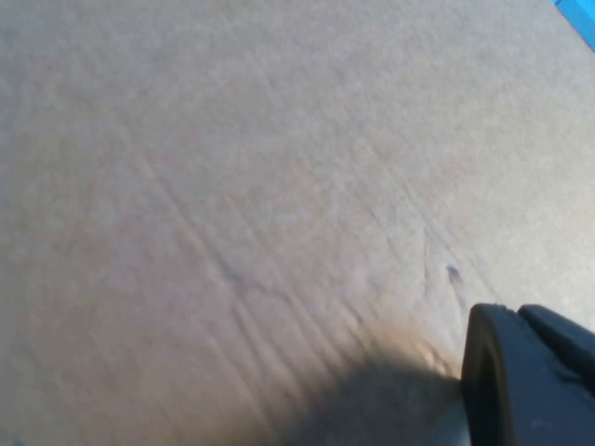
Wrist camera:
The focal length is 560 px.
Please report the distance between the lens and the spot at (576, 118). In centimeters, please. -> I'd estimate 19.1 cm.
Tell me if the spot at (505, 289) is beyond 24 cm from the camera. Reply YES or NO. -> NO
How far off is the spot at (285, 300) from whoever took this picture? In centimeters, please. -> Its depth is about 10.3 cm.
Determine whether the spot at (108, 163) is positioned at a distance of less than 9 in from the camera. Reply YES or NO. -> YES
